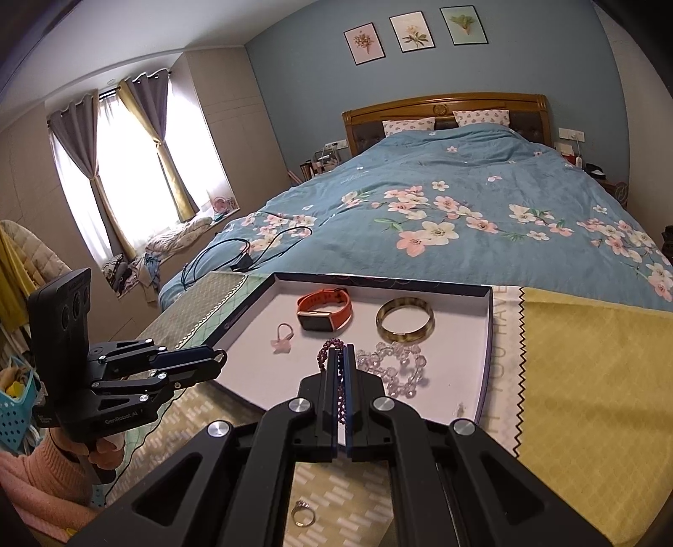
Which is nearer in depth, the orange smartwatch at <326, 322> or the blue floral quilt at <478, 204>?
the orange smartwatch

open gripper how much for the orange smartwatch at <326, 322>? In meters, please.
0.063 meters

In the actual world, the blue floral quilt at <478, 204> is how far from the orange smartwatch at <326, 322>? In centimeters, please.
65.3 centimeters

